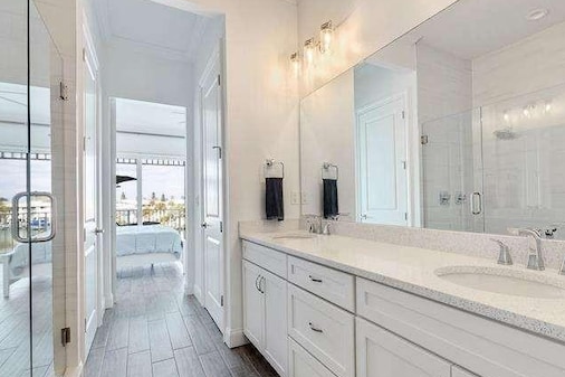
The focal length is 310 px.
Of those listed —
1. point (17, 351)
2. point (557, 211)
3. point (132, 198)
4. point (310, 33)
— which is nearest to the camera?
point (557, 211)

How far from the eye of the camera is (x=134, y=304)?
11.7 feet

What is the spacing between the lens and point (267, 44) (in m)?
2.74

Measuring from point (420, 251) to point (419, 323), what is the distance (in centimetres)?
68

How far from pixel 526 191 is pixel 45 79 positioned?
102 inches

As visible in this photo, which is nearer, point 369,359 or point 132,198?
point 369,359

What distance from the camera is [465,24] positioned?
143cm

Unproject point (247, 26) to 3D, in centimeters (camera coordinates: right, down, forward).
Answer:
(-28, -132, 267)

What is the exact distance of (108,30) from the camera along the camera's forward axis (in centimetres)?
348

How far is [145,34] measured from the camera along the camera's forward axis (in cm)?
357

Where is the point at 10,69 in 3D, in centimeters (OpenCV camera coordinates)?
(-133, -58, 171)

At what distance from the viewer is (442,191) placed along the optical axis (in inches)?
60.6

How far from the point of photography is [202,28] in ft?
10.9

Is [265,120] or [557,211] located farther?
[265,120]

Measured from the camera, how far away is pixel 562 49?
1.07 metres

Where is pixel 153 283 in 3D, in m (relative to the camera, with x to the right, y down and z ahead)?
(-1.78, 1.33, 4.53)

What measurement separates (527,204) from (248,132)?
6.45 ft

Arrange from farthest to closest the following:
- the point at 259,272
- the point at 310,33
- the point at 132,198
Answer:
the point at 132,198 → the point at 310,33 → the point at 259,272

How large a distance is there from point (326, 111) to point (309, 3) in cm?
95

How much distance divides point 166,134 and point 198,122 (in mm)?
4447

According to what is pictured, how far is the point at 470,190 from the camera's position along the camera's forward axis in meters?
1.39

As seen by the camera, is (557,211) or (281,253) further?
(281,253)

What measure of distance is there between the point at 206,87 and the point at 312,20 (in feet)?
4.27
